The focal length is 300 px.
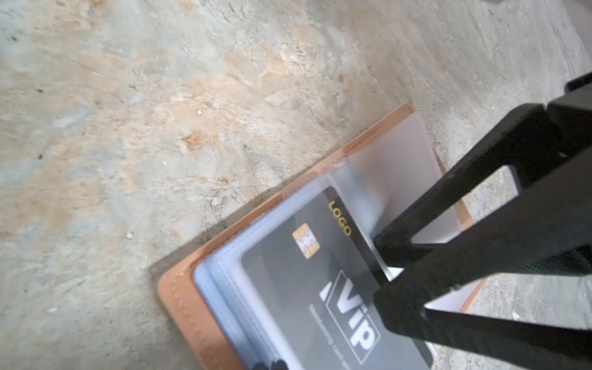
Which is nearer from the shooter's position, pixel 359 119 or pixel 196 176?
pixel 196 176

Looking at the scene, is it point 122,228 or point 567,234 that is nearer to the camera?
point 567,234

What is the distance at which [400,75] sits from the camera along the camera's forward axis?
0.656 feet

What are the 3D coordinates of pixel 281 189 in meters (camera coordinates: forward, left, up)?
(0.129, 0.007, -0.002)

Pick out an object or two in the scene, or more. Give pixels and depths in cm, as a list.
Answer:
- sleeve (220, 292): 9.5 cm
- card holder (178, 292): 9.2 cm

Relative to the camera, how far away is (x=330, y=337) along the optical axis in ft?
0.35

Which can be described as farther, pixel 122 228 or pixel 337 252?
pixel 337 252

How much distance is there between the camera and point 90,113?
96 mm

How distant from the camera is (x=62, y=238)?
8.2 centimetres

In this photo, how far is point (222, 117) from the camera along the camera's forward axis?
0.403ft

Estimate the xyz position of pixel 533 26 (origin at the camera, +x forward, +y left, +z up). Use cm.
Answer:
(35.6, -25.2, 15.8)

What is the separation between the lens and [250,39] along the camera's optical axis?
142 mm

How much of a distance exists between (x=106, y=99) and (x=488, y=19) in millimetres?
327

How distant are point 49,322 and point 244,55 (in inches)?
4.62

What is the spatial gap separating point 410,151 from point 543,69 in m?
0.26

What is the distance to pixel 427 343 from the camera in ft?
0.46

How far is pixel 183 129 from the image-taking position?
11.2cm

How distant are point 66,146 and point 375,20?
184 mm
